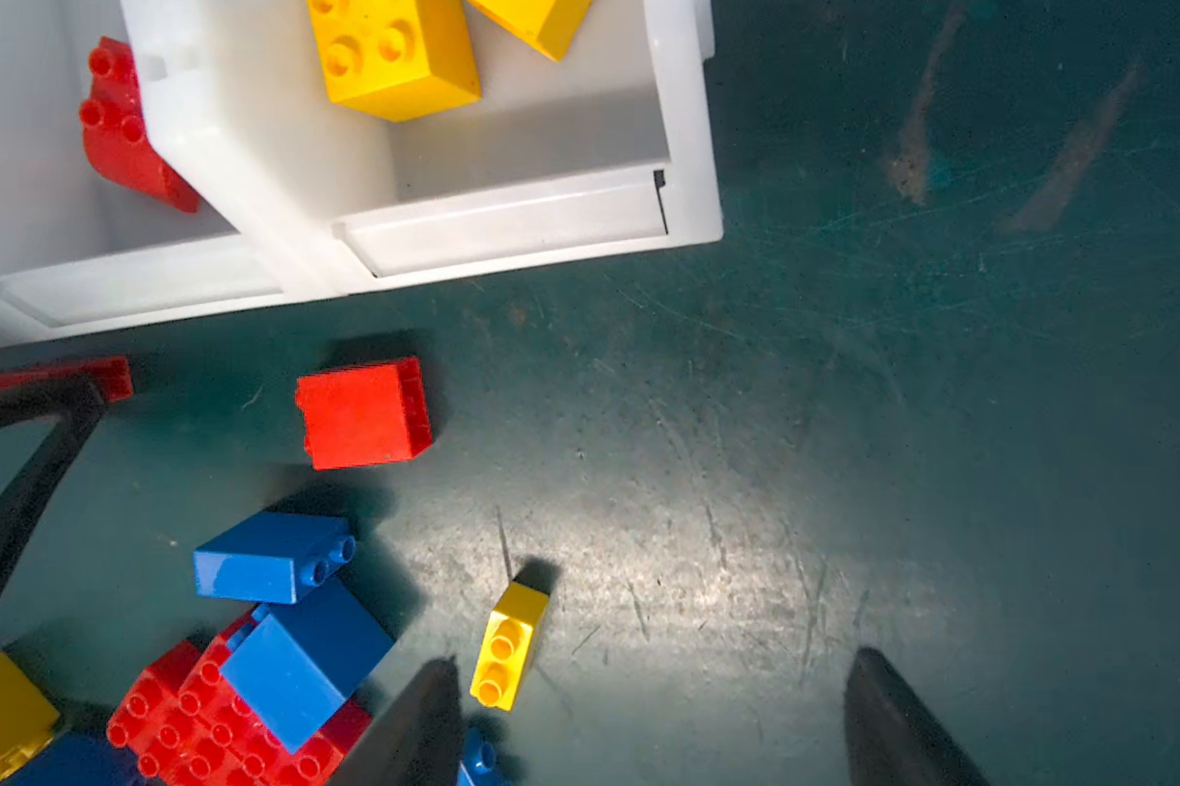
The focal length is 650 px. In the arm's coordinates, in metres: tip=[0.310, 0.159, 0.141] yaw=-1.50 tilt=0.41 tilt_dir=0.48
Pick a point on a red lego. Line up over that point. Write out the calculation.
Red lego: pixel (361, 407)
Spot straight below the gripper: (693, 448)
Error right in the picture ~ -0.113 m
Error up in the picture ~ 0.013 m
Picture right, in the arm's axes = (cos(yaw), sin(yaw)) = (cos(-1.50), sin(-1.50)) = (0.071, -0.997)
Picture up, in the arm's axes = (-sin(yaw), cos(yaw)) = (0.997, 0.071)
Move = error right * picture right + error up * picture up = -0.113 * (0.071, -0.997) + 0.013 * (0.997, 0.071) = (0.005, 0.114) m
New position = tip + move = (0.310, 0.159) + (0.005, 0.114) = (0.315, 0.273) m
Length of the move = sqrt(0.005**2 + 0.114**2) = 0.114 m
Lined up to begin with (within 0.02 m)? 0.114 >= 0.02, so no
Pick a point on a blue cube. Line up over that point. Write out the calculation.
Blue cube: pixel (316, 644)
Spot straight below the gripper: (693, 448)
Error right in the picture ~ -0.129 m
Error up in the picture ~ -0.065 m
Picture right, in the arm's axes = (cos(yaw), sin(yaw)) = (cos(-1.50), sin(-1.50)) = (0.071, -0.997)
Picture up, in the arm's axes = (-sin(yaw), cos(yaw)) = (0.997, 0.071)
Move = error right * picture right + error up * picture up = -0.129 * (0.071, -0.997) + (-0.065) * (0.997, 0.071) = (-0.074, 0.124) m
New position = tip + move = (0.310, 0.159) + (-0.074, 0.124) = (0.236, 0.283) m
Length of the move = sqrt((-0.074)**2 + 0.124**2) = 0.144 m
Lined up to begin with (within 0.02 m)? 0.144 >= 0.02, so no
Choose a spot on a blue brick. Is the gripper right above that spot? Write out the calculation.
Blue brick: pixel (278, 552)
Spot straight below the gripper: (693, 448)
Error right in the picture ~ -0.140 m
Error up in the picture ~ -0.033 m
Picture right, in the arm's axes = (cos(yaw), sin(yaw)) = (cos(-1.50), sin(-1.50)) = (0.071, -0.997)
Picture up, in the arm's axes = (-sin(yaw), cos(yaw)) = (0.997, 0.071)
Move = error right * picture right + error up * picture up = -0.140 * (0.071, -0.997) + (-0.033) * (0.997, 0.071) = (-0.043, 0.137) m
New position = tip + move = (0.310, 0.159) + (-0.043, 0.137) = (0.267, 0.296) m
Length of the move = sqrt((-0.043)**2 + 0.137**2) = 0.144 m
Lined up (within 0.02 m)? 0.144 >= 0.02, so no
